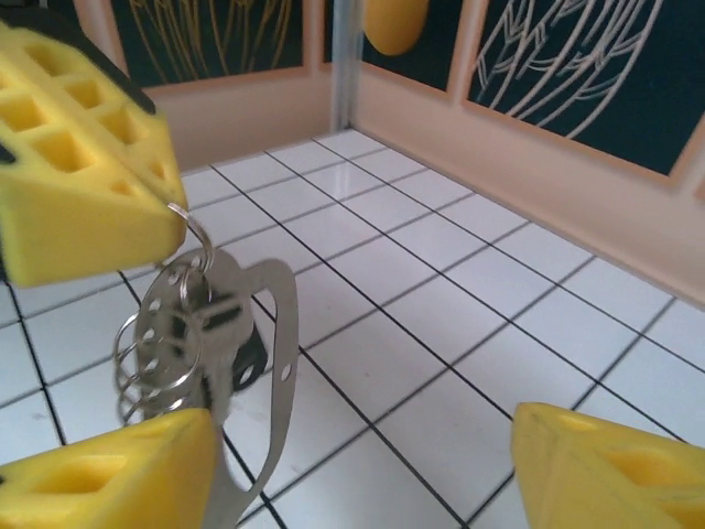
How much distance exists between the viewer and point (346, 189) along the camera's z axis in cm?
66.9

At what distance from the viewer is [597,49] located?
523mm

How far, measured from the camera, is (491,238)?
0.589 metres

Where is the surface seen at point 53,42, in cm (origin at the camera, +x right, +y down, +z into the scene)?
(-7.8, -5.9, 11.2)

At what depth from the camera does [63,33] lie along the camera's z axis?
0.117m

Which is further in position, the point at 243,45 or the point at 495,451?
the point at 243,45

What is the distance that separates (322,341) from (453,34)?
0.527 metres

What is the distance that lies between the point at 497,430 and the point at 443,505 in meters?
0.082

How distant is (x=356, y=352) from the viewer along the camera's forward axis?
42.1 cm

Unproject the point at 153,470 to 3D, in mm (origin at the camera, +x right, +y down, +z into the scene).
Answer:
(-32, 32, 69)

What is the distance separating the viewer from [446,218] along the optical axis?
24.43 inches

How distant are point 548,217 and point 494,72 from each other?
9.05 inches

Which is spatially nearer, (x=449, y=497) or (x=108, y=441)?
(x=108, y=441)

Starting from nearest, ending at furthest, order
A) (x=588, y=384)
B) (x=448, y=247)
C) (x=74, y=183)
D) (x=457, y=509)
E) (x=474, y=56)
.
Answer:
(x=74, y=183) → (x=457, y=509) → (x=588, y=384) → (x=448, y=247) → (x=474, y=56)

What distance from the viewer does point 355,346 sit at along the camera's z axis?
427mm

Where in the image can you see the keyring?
(290,331)

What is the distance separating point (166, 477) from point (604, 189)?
0.638 m

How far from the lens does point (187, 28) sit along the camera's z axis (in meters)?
0.647
